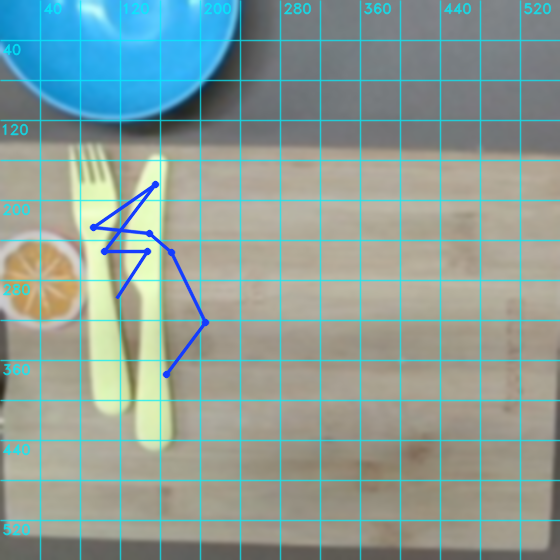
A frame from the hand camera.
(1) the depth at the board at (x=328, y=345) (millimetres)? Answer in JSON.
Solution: {"value_mm": 549}
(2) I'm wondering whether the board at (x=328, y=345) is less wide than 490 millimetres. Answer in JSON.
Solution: {"value": true}
